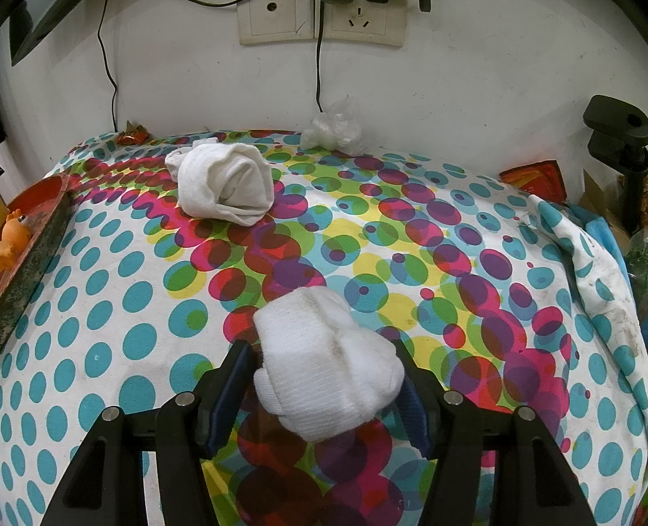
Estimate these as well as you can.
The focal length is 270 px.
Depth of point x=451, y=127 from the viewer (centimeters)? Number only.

23.0

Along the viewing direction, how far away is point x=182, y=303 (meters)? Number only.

0.139

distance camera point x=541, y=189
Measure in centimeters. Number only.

21.9

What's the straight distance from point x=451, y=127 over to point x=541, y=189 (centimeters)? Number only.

12.3

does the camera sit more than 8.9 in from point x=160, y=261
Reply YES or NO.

NO

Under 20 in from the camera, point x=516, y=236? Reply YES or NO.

YES

